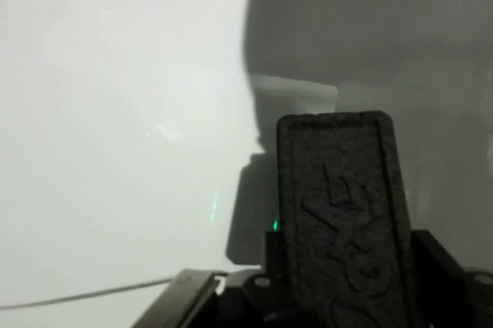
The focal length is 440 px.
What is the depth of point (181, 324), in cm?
10.3
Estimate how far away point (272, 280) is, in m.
0.124
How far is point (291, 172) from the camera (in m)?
0.174
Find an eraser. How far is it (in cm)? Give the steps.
Location: (341, 202)
Opposite edges: (284, 246), (409, 223)
Size in pixels = √((409 - 284)² + (246 - 223)²) = 127 px
True size ≈ 4.9 cm
Distance from the camera = focal length × true size / size in pixels = 440 × 4.9 / 127 = 17.0 cm
